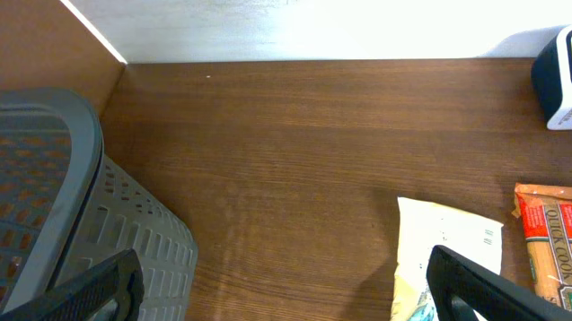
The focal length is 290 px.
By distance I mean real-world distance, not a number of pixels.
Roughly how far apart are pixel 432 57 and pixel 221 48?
0.397m

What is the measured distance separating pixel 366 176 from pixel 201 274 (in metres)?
0.285

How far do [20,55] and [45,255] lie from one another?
0.455m

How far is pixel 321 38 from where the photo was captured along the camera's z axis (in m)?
0.519

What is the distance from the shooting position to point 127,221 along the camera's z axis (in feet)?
0.832

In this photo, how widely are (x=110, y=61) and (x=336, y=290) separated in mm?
625

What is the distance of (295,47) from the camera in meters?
0.545

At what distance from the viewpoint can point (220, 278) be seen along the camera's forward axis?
1.358 ft

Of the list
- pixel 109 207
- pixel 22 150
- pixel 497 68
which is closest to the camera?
pixel 109 207

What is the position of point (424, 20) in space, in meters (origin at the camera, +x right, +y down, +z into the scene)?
(0.218, -0.222, 0.457)

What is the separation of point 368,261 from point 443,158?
0.193m

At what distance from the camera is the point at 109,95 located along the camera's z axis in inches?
24.24

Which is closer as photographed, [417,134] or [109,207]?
[109,207]

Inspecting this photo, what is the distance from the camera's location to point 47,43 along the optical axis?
482 mm

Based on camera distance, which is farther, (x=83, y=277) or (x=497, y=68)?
(x=497, y=68)

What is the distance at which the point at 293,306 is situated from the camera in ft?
1.257

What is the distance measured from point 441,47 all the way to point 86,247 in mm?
565

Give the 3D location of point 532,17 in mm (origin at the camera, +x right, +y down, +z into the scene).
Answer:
(364, -211, 426)

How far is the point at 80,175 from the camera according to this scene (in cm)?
17.3

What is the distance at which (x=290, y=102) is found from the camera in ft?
1.739

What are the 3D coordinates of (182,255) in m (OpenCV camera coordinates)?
(-0.133, 0.122, 0.374)

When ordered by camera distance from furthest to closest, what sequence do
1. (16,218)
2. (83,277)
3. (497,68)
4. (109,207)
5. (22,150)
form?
(497,68)
(16,218)
(22,150)
(109,207)
(83,277)

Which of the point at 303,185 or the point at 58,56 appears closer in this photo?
the point at 303,185
